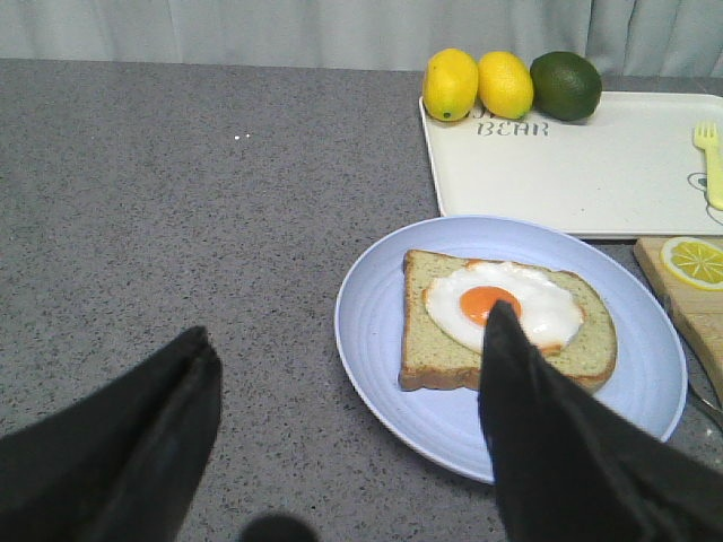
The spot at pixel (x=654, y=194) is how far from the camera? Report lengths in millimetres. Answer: approximately 531 millimetres
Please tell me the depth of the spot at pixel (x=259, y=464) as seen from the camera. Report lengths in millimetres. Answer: approximately 324 millimetres
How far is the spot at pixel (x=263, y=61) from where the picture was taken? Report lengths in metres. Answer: approximately 0.728 metres
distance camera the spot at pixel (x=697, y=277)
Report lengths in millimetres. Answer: approximately 423 millimetres
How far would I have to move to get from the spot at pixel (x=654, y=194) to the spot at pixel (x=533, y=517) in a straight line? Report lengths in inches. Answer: approximately 20.3 inches
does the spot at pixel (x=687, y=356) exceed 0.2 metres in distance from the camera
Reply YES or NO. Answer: YES
